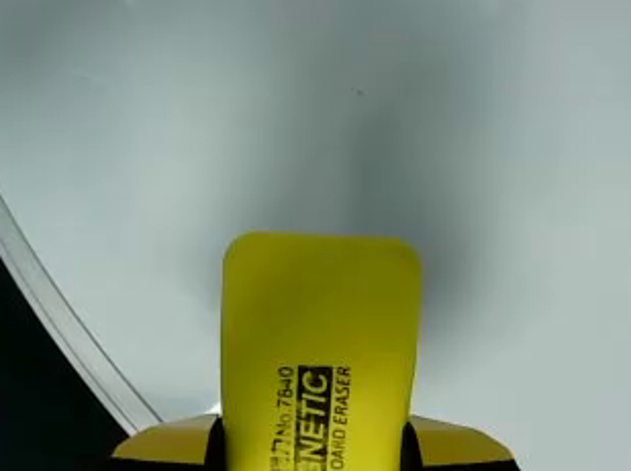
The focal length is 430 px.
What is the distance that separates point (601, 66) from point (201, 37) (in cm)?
21.3

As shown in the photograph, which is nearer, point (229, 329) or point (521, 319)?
point (229, 329)

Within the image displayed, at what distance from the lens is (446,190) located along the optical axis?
17.9cm

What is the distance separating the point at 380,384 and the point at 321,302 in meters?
0.023

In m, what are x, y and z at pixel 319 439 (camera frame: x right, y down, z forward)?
(0.001, 0.047, 0.091)

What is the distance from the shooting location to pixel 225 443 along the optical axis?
9.1cm

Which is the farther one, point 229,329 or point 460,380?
point 460,380

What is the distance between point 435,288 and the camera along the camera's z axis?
175 millimetres

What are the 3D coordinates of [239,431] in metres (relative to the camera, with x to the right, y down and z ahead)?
(-0.017, 0.045, 0.091)

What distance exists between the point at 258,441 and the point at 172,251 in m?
0.103

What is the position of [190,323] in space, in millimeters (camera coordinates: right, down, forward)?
(-51, 36, 171)

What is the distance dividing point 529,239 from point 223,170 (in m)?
0.139

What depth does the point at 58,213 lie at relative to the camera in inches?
6.80

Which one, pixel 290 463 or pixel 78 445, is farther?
pixel 78 445

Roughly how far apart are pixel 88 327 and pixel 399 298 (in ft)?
0.465

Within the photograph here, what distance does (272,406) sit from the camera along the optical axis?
0.091 metres

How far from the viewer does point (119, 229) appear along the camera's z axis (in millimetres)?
173

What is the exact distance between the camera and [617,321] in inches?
6.97

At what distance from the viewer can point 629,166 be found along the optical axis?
0.603 feet

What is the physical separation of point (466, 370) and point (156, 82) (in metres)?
0.189

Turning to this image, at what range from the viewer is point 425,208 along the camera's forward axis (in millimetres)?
178
